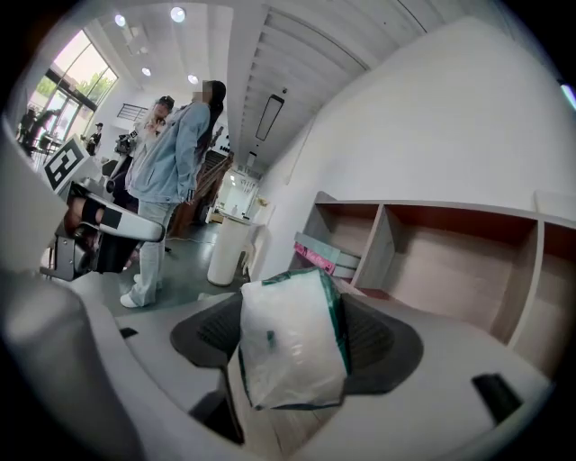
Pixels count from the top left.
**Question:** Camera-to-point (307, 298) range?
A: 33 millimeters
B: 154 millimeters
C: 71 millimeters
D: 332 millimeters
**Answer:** C

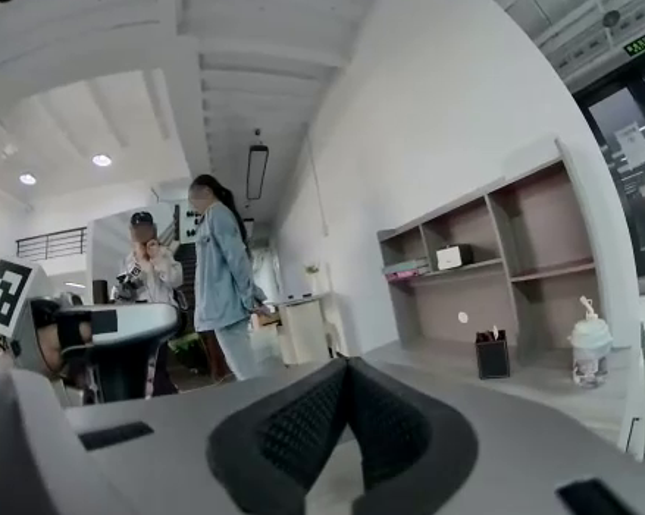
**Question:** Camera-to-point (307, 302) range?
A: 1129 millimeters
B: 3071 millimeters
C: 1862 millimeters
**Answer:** C

